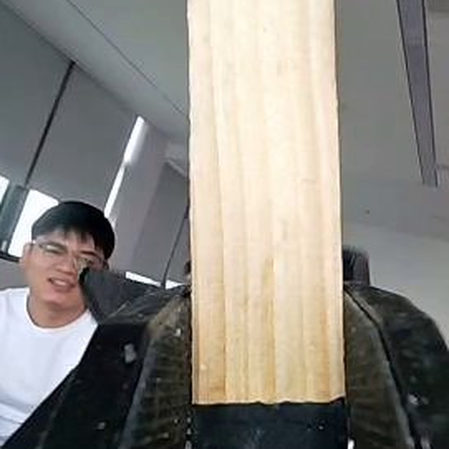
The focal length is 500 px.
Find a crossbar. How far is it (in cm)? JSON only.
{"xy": [262, 83], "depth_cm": 9.4}
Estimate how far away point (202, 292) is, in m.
0.093
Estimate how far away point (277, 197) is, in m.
0.093
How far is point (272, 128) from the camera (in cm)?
9.4
